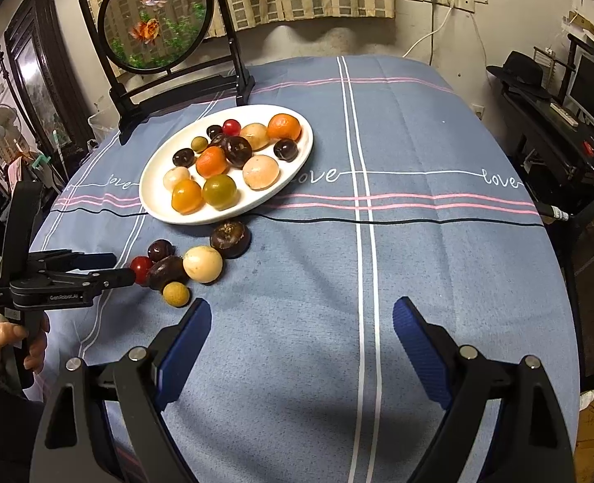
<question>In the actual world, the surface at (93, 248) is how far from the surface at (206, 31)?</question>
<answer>approximately 47.3 cm</answer>
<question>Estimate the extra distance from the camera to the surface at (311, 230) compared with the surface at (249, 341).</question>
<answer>approximately 5.7 cm</answer>
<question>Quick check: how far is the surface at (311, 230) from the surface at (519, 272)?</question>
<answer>approximately 22.5 cm</answer>
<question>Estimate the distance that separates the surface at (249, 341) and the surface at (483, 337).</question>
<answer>approximately 20.0 cm</answer>
